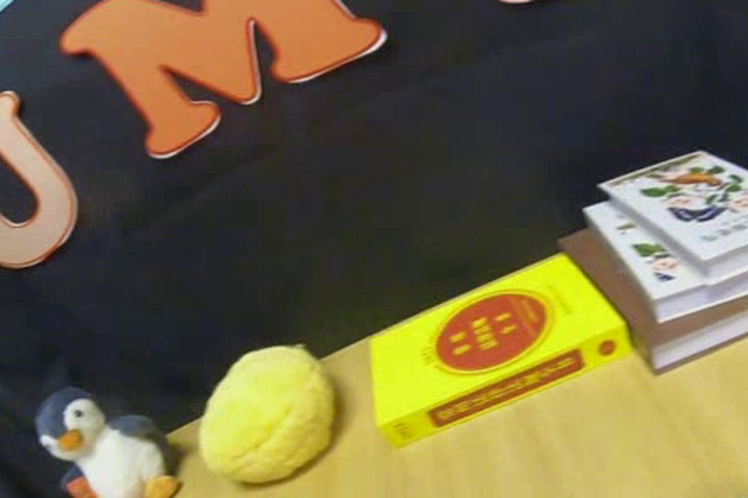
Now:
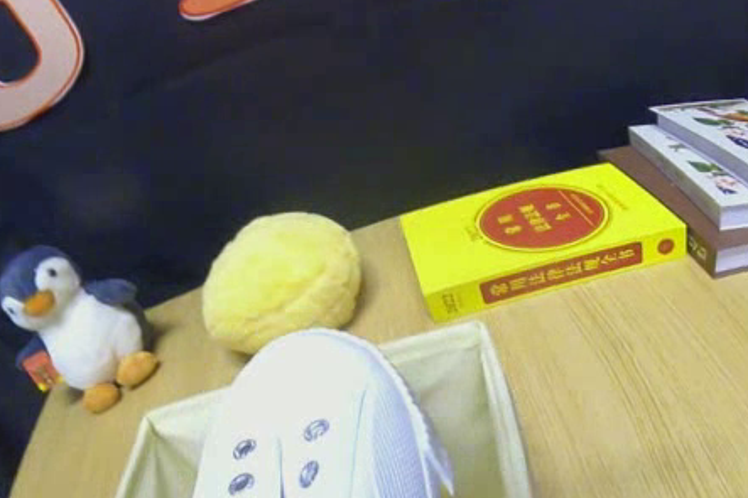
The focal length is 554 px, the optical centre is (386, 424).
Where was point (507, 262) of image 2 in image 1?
[453, 387]
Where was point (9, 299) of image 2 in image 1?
[45, 437]
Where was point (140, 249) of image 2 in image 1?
[166, 370]
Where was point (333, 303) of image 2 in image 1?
[304, 437]
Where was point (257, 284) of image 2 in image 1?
[237, 427]
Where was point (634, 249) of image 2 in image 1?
[573, 356]
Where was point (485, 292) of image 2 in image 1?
[434, 418]
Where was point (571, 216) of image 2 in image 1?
[516, 328]
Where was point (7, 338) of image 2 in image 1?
[54, 461]
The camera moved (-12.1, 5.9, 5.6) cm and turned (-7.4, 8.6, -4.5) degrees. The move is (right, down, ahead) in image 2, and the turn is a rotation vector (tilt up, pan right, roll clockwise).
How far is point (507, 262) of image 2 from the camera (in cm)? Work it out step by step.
Same point in image 1: (453, 387)
Lens distortion: too large to triangulate
Depth ~ 47.5 cm
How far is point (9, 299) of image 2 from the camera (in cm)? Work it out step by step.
Same point in image 1: (45, 437)
Lens distortion: too large to triangulate
Depth ~ 49.7 cm
